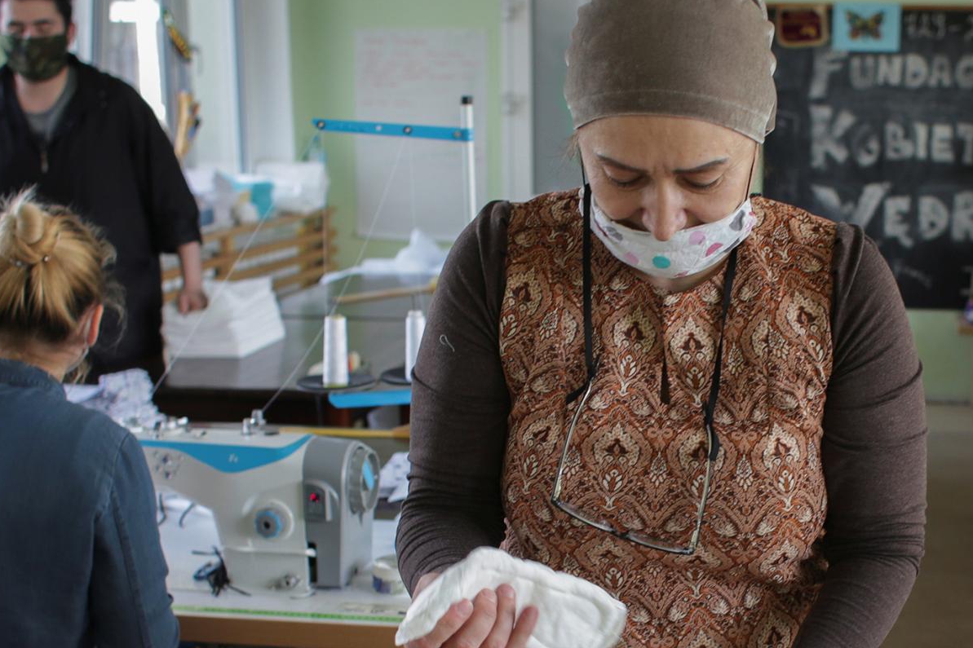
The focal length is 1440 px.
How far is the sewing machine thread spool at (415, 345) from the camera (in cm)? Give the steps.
Edges: (415, 309), (413, 379)
Physical size ≈ 14.0 cm
Size in the image = √((415 - 413)² + (379 - 309)²) = 70 px
Distance = focal length × physical size / size in the image = 1440 × 14.0 / 70 = 288.0 cm
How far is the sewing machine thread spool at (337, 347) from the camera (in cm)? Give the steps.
Edges: (337, 314), (336, 388)
Physical size ≈ 15.4 cm
Size in the image = √((337 - 336)² + (388 - 314)²) = 74 px
Distance = focal length × physical size / size in the image = 1440 × 15.4 / 74 = 299.7 cm
